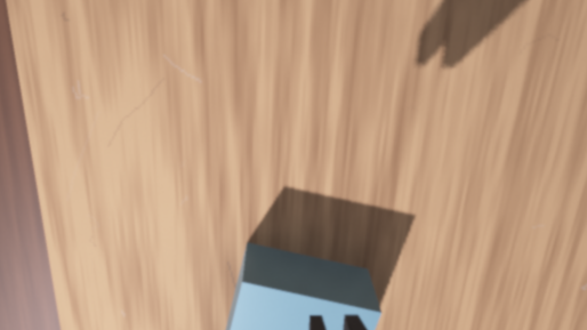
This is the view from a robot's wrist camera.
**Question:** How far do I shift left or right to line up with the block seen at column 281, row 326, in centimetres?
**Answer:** 0.8 cm left

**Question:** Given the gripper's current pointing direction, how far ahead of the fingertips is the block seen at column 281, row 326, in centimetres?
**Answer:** 3.7 cm

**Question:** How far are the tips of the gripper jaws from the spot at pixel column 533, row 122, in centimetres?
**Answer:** 10.2 cm

